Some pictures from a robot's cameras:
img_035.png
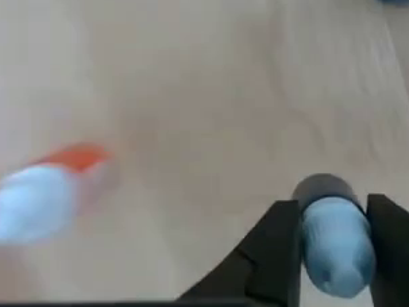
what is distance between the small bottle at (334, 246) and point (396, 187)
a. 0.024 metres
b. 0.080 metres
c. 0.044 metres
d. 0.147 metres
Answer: b
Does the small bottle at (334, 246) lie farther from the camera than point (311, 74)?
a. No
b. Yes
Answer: a
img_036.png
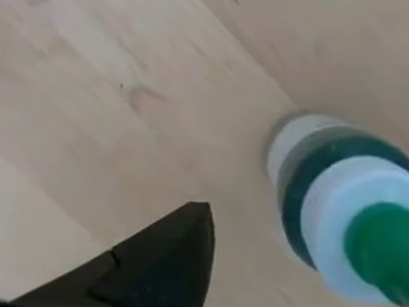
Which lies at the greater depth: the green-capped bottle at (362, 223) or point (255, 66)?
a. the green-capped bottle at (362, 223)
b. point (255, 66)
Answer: b
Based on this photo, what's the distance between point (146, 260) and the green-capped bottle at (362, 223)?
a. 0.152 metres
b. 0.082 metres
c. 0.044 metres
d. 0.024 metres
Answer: c
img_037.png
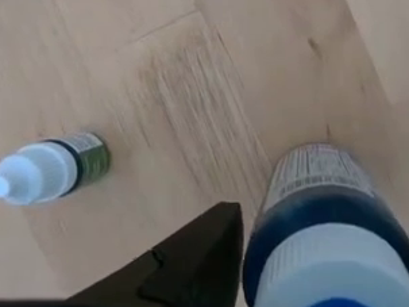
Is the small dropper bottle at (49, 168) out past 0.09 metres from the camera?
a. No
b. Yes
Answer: b
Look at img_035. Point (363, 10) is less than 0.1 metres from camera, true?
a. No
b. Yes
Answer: a
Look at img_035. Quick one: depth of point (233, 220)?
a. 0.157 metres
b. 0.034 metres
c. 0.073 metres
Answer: a
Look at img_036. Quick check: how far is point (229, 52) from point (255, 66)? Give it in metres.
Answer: 0.012 metres
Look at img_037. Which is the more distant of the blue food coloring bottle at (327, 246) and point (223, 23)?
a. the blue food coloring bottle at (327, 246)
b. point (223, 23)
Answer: b
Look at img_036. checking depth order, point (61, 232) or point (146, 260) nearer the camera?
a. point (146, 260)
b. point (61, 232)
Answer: a
